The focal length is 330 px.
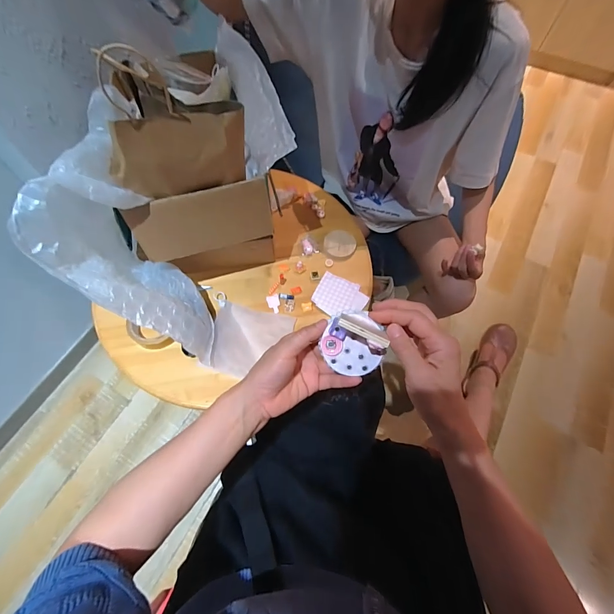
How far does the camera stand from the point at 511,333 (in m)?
0.993

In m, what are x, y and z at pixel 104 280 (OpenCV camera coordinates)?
(-0.274, -0.036, 0.441)

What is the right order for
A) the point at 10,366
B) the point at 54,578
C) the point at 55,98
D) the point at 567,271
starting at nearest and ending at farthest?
the point at 54,578 → the point at 55,98 → the point at 10,366 → the point at 567,271

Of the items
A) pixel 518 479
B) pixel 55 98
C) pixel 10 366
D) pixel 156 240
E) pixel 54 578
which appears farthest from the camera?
pixel 518 479

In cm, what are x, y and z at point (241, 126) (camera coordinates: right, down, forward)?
(-8.3, -23.1, 41.9)

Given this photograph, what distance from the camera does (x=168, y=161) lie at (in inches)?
16.50

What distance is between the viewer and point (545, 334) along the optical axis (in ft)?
3.711

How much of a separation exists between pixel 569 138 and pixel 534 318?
0.961 metres

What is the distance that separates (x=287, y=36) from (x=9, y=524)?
4.821 ft

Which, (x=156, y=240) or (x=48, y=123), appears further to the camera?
(x=48, y=123)

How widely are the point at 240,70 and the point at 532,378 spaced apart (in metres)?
1.208

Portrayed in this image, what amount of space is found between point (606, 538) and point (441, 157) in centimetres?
110.3

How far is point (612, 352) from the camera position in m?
1.051

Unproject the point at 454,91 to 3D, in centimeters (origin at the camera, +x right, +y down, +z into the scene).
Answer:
(26.3, -38.4, 58.2)

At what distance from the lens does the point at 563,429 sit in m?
1.019

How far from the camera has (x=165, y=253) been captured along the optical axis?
541mm

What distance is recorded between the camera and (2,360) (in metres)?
0.841

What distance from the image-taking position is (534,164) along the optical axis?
4.681 feet

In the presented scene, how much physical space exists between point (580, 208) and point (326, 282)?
1284 mm

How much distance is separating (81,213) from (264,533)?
1.629 ft

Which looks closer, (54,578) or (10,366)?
(54,578)

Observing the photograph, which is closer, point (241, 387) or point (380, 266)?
point (241, 387)

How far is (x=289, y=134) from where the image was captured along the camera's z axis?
0.481m
